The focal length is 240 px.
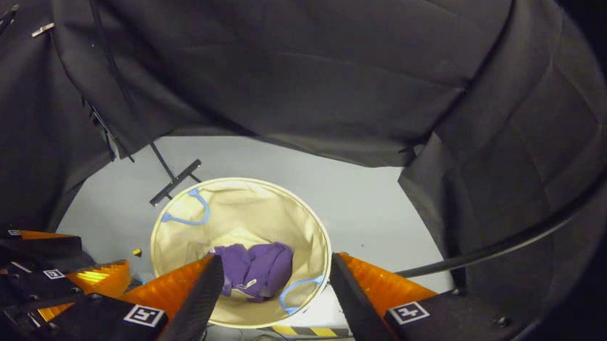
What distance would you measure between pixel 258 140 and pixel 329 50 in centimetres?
57.0

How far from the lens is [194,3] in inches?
18.63

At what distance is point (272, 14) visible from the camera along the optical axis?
21.37 inches

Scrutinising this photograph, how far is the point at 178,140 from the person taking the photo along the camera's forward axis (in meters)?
1.00

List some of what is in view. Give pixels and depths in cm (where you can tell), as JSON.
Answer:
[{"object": "hamper", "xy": [258, 210], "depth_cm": 61.1}, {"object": "black pole", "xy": [506, 244]}]

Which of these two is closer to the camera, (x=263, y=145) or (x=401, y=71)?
(x=401, y=71)

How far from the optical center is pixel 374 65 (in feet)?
2.31

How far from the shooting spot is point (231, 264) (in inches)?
24.65

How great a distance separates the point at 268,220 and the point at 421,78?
0.79 meters

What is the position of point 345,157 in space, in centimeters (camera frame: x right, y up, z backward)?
(19.0, 6.5, -102.9)

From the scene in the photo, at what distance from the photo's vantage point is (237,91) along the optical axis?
2.595 ft

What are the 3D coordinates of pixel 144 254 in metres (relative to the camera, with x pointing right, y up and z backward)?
(-0.619, -0.397, -0.711)

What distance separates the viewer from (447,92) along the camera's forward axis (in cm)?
77.7

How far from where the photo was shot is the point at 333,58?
68.2 centimetres

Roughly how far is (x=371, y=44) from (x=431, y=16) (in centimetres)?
25.9

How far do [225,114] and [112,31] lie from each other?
0.65m

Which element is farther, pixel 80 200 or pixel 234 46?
pixel 80 200
